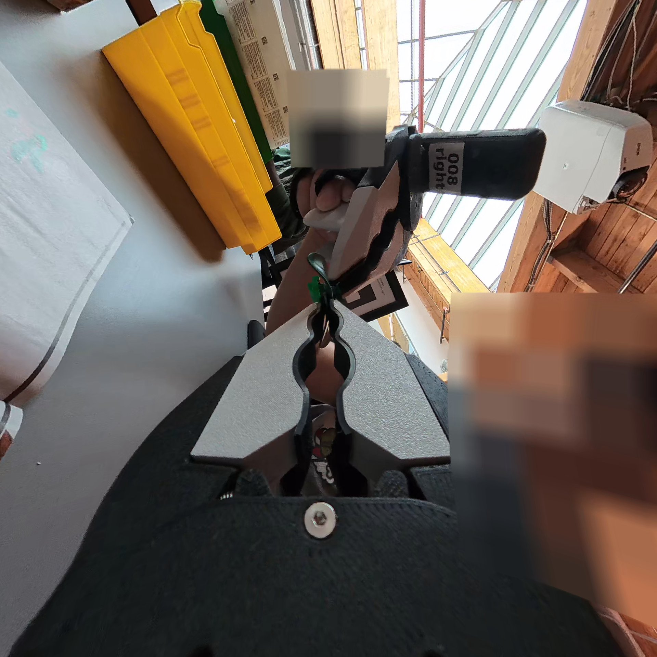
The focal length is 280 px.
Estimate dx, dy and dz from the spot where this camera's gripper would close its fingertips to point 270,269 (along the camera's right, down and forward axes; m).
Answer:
(-0.162, -0.151, 0.619)

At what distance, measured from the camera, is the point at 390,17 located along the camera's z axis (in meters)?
4.618

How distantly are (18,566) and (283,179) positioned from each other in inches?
41.86

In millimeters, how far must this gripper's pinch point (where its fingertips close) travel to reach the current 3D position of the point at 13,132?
221

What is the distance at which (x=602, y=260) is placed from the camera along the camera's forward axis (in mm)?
2725

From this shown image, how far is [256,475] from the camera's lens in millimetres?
60

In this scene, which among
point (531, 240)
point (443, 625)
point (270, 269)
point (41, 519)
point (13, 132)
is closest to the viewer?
point (443, 625)

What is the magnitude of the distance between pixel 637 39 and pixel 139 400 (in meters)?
3.127

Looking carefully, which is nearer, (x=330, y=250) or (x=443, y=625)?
(x=443, y=625)

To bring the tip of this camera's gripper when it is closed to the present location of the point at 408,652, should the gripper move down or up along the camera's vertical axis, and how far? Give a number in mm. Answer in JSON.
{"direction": "down", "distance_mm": 58}

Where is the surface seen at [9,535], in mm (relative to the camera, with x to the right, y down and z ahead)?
(-130, 84, 113)

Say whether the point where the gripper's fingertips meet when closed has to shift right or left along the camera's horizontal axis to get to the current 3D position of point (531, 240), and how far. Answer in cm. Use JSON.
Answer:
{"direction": "right", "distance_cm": 210.7}

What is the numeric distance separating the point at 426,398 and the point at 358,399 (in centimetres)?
2.0

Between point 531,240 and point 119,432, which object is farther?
point 531,240

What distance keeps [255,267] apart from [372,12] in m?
6.412

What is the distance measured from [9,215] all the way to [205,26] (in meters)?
0.648

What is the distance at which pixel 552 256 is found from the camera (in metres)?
2.991

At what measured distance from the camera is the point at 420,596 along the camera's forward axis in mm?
42

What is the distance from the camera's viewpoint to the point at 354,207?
0.167 meters

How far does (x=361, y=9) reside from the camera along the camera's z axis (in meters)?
4.539

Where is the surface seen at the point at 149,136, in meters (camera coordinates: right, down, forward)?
(-0.225, -0.240, 0.346)

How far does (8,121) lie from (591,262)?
393.7 cm

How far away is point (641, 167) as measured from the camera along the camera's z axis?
154.5cm

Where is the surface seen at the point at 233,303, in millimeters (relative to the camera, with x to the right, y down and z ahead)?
(-154, -40, 444)

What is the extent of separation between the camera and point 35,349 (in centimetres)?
13.8

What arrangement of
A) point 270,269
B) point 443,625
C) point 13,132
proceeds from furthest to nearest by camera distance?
point 270,269 → point 13,132 → point 443,625

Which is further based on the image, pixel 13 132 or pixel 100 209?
pixel 100 209
